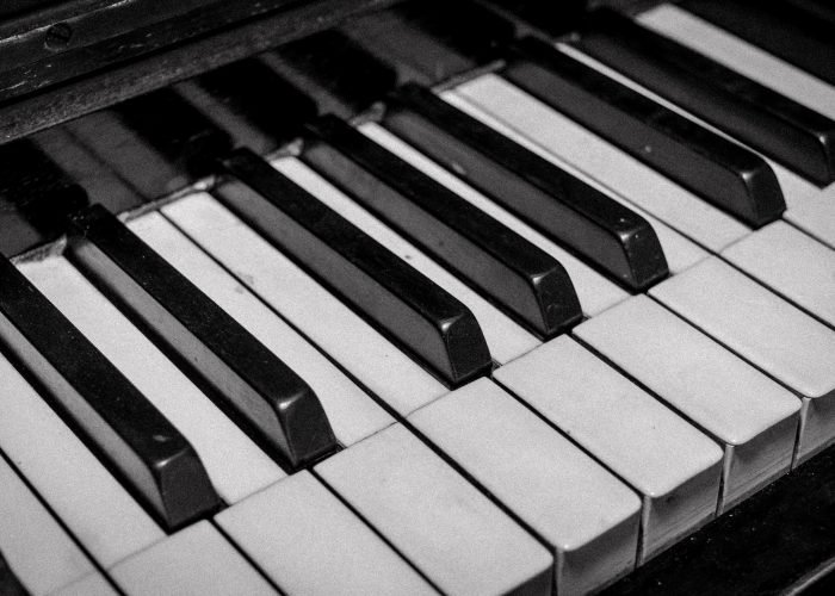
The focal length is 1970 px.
Looking at this photo, what's the depth of the black piano key seen at (650, 131)? Round it. Tell me briefly. 53 cm, roughly.
